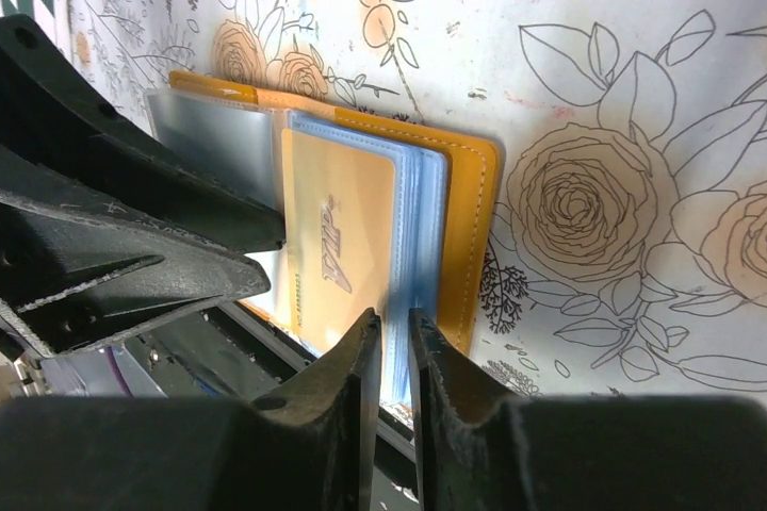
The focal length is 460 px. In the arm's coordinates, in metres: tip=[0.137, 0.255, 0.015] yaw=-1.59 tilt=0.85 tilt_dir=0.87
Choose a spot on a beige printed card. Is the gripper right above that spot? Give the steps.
Beige printed card: at (338, 178)
Spot straight below the gripper: (417, 304)
Error right in the picture ≈ -0.022 m
Error up in the picture ≈ 0.043 m
Picture right, in the arm's axes = (cos(yaw), sin(yaw)) = (cos(-1.59), sin(-1.59)) = (-0.019, -1.000)
Picture up, in the arm's axes = (-sin(yaw), cos(yaw)) = (1.000, -0.019)
Move = error right × picture right + error up × picture up = -0.022 × (-0.019, -1.000) + 0.043 × (1.000, -0.019) = (0.043, 0.021) m
Target = tip + move = (0.137, 0.255) + (0.043, 0.021) = (0.180, 0.276) m
Length of the move = √(0.043² + 0.021²) = 0.048 m
Lined up (within 0.02 m)? 0.048 ≥ 0.02, so no
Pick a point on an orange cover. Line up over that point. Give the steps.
Orange cover: at (473, 153)
Spot straight below the gripper: (417, 304)
Error right in the picture ≈ 0.022 m
Error up in the picture ≈ 0.053 m
Picture right, in the arm's axes = (cos(yaw), sin(yaw)) = (cos(-1.59), sin(-1.59)) = (-0.019, -1.000)
Picture up, in the arm's axes = (-sin(yaw), cos(yaw)) = (1.000, -0.019)
Move = error right × picture right + error up × picture up = 0.022 × (-0.019, -1.000) + 0.053 × (1.000, -0.019) = (0.053, -0.023) m
Target = tip + move = (0.137, 0.255) + (0.053, -0.023) = (0.190, 0.232) m
Length of the move = √(0.053² + (-0.023)²) = 0.058 m
Already lined up (within 0.02 m)? 0.058 ≥ 0.02, so no
